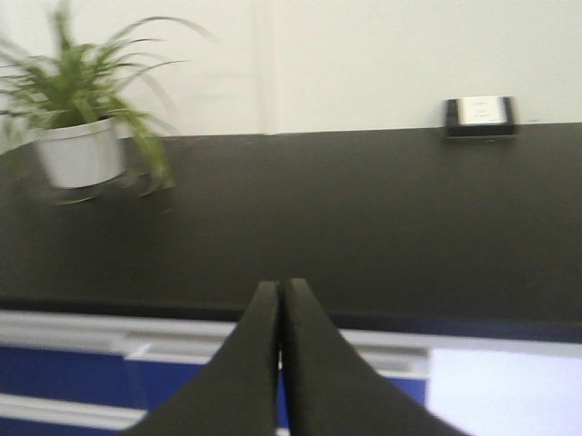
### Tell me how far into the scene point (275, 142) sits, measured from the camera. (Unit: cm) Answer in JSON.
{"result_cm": 109.5}

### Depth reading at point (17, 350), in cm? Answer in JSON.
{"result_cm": 62.6}

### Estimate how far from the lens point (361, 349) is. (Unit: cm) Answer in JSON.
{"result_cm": 49.9}

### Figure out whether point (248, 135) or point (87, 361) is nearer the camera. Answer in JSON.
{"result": "point (87, 361)"}

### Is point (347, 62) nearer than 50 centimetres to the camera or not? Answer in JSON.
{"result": false}

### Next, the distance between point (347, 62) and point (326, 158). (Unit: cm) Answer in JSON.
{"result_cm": 27.8}

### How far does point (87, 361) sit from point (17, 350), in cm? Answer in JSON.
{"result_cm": 11.0}

